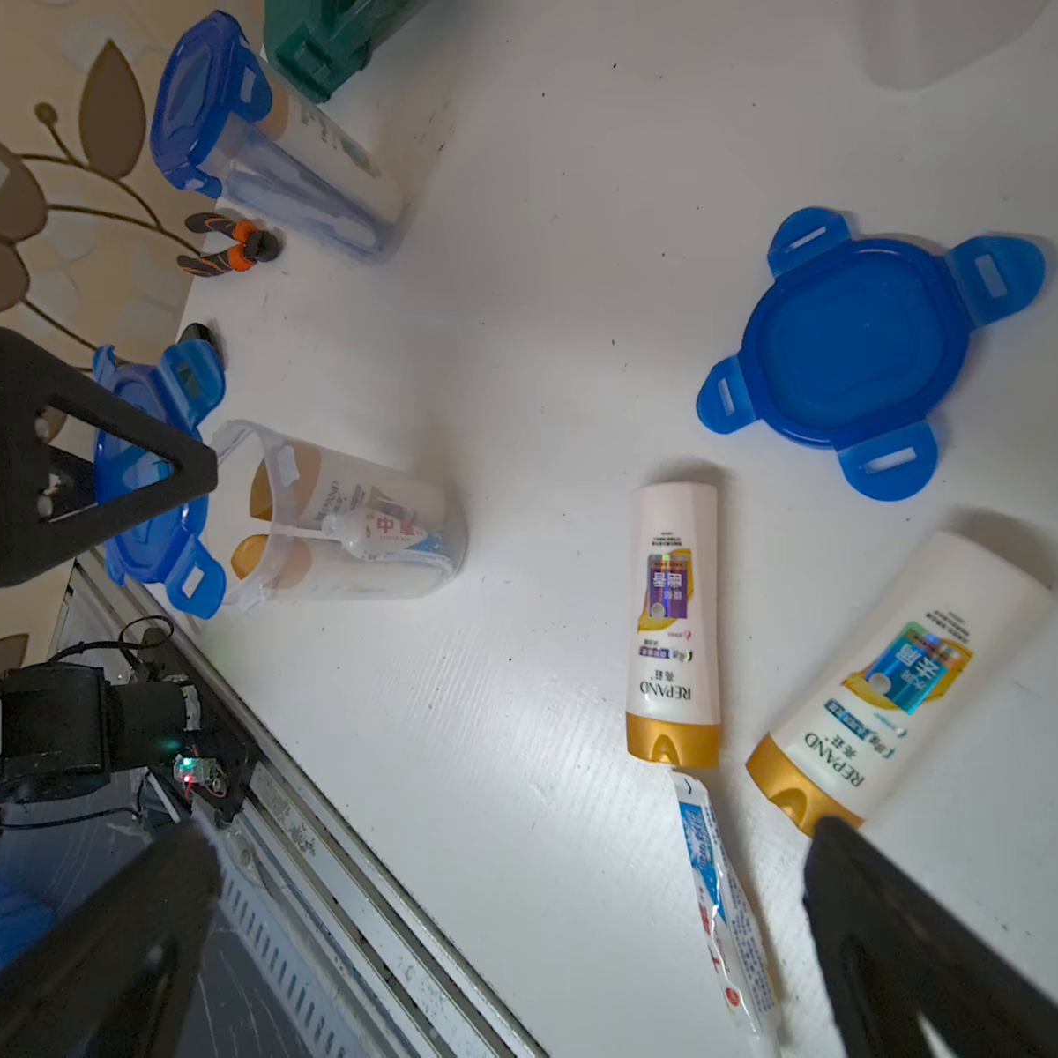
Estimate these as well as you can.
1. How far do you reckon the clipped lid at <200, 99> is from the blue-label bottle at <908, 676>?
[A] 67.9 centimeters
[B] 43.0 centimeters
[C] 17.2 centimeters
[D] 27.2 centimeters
B
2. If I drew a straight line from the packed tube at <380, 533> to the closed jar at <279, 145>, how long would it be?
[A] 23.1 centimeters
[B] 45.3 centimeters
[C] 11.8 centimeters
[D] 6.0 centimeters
A
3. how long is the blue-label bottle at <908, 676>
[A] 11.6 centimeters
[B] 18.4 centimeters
A
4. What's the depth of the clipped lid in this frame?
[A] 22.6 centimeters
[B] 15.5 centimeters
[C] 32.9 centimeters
C
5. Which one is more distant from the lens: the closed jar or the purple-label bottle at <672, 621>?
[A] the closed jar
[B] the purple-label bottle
A
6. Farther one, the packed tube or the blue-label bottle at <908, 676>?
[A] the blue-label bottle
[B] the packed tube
B
